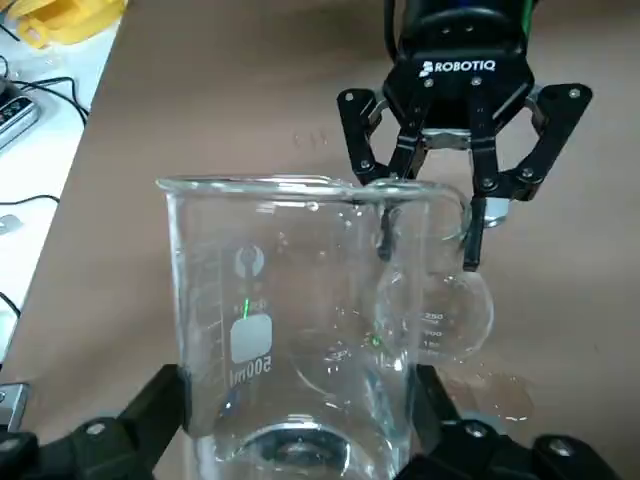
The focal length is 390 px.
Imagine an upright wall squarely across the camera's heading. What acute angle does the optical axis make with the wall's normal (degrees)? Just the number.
58
